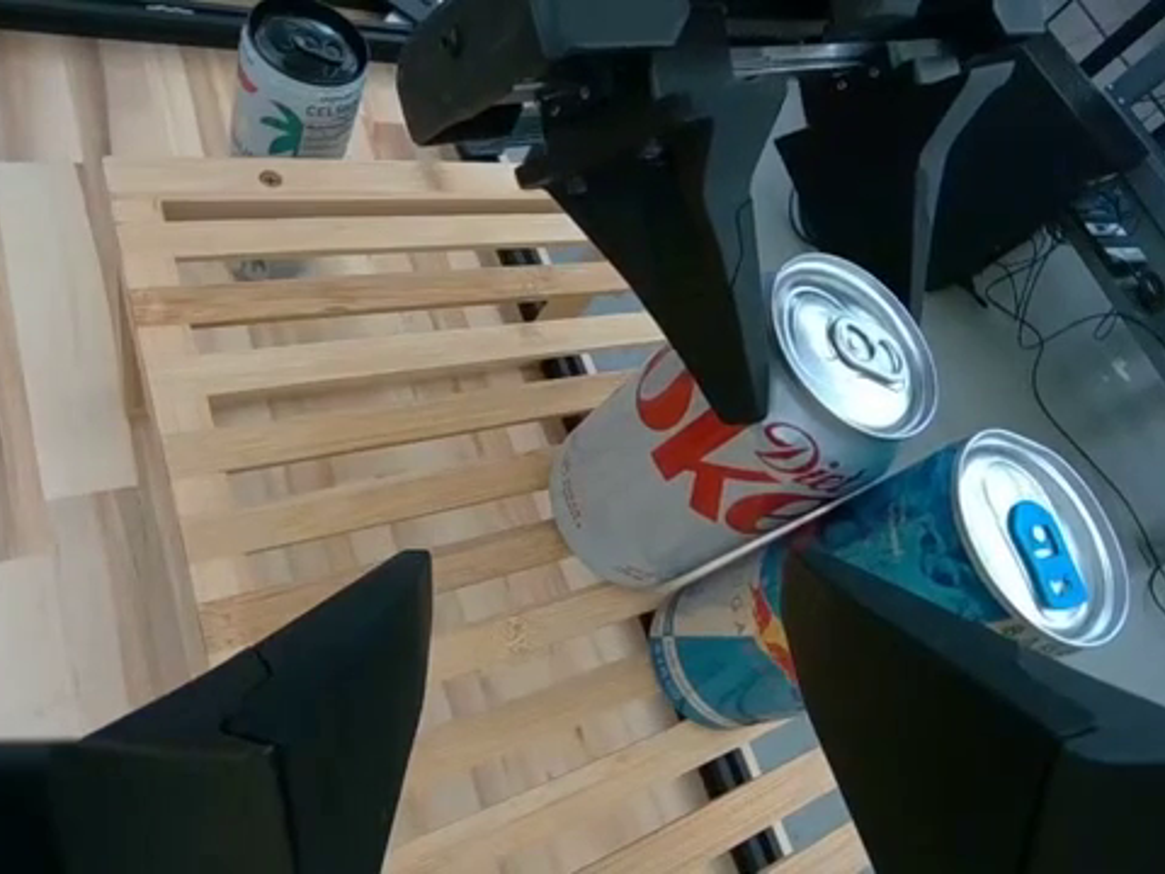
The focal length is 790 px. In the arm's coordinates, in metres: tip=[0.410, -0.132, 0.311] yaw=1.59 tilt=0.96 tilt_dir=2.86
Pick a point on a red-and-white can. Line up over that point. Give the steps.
Red-and-white can: pixel (675, 484)
Spot straight below the gripper: (295, 806)
Error right in the picture ≈ 0.060 m
Error up in the picture ≈ 0.064 m
Picture right, in the arm's axes = (cos(yaw), sin(yaw)) = (cos(1.59), sin(1.59)) = (-0.019, 1.000)
Picture up, in the arm's axes = (-sin(yaw), cos(yaw)) = (-1.000, -0.019)
Move = error right × picture right + error up × picture up = 0.060 × (-0.019, 1.000) + 0.064 × (-1.000, -0.019) = (-0.065, 0.059) m
Goal = tip + move = (0.410, -0.132) + (-0.065, 0.059) = (0.345, -0.073) m
Length of the move = √((-0.065)² + 0.059²) = 0.088 m
Lined up before the move (within 0.02 m)? 0.088 ≥ 0.02, so no
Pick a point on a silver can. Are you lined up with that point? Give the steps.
Silver can: pixel (302, 44)
Spot straight below the gripper: (295, 806)
Error right in the picture ≈ -0.070 m
Error up in the picture ≈ 0.300 m
Picture right, in the arm's axes = (cos(yaw), sin(yaw)) = (cos(1.59), sin(1.59)) = (-0.019, 1.000)
Picture up, in the arm's axes = (-sin(yaw), cos(yaw)) = (-1.000, -0.019)
Move = error right × picture right + error up × picture up = -0.070 × (-0.019, 1.000) + 0.300 × (-1.000, -0.019) = (-0.299, -0.076) m
Goal = tip + move = (0.410, -0.132) + (-0.299, -0.076) = (0.111, -0.208) m
Length of the move = √((-0.299)² + (-0.076)²) = 0.309 m
Lined up (within 0.02 m)? 0.309 ≥ 0.02, so no
